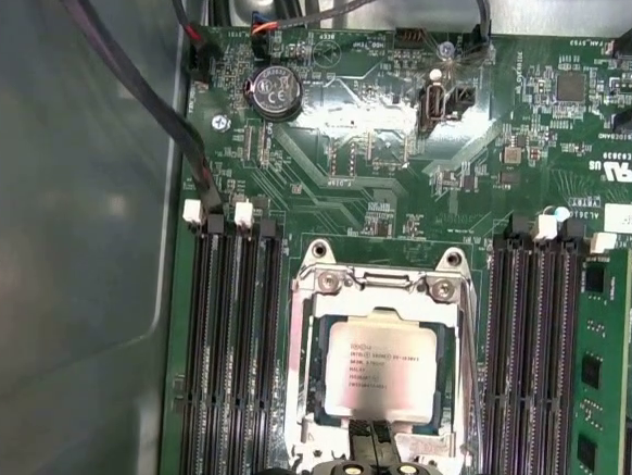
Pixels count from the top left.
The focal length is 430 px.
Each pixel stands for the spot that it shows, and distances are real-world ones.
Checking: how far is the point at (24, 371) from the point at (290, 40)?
approximately 15.7cm
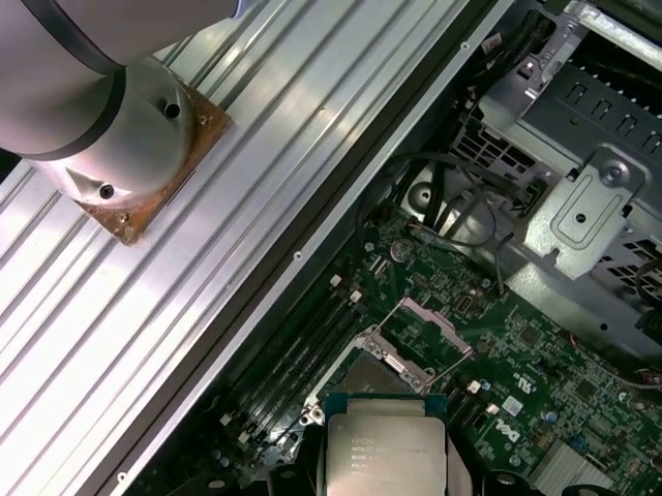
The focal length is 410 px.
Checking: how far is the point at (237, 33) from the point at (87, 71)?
approximately 22.6cm
